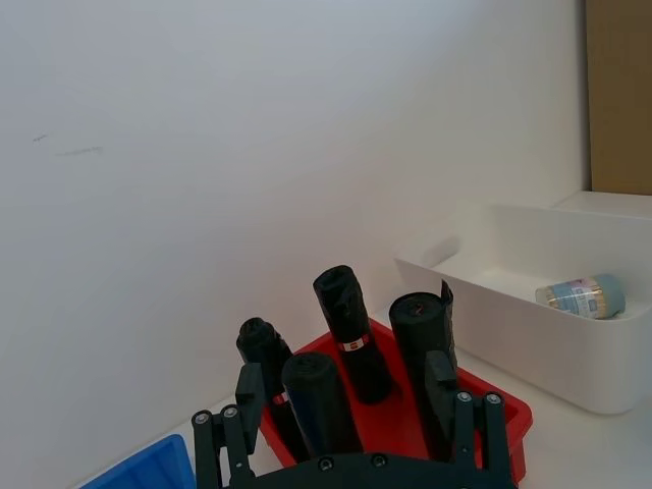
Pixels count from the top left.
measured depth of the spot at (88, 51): 403 mm
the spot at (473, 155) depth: 679 mm
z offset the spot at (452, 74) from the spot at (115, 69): 211 mm
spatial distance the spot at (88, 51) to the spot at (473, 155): 564 mm
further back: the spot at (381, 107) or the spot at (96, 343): the spot at (381, 107)
